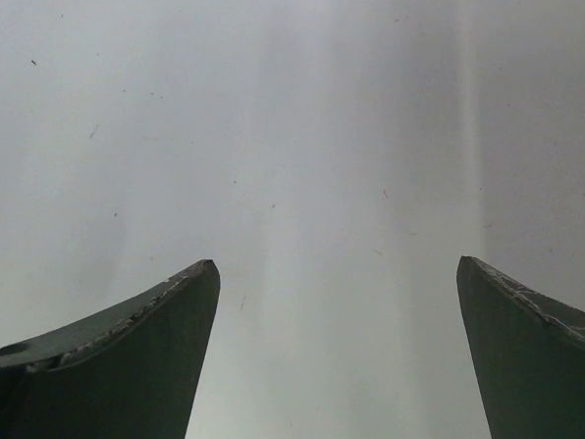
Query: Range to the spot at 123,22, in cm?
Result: 37.3 centimetres.
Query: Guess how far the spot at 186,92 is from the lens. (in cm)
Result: 33.7 centimetres.
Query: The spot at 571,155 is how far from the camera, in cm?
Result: 27.2 centimetres.
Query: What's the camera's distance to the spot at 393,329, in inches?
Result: 9.9 inches.
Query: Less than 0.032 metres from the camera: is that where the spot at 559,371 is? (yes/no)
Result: No.
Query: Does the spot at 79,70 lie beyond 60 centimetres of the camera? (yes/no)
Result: No.
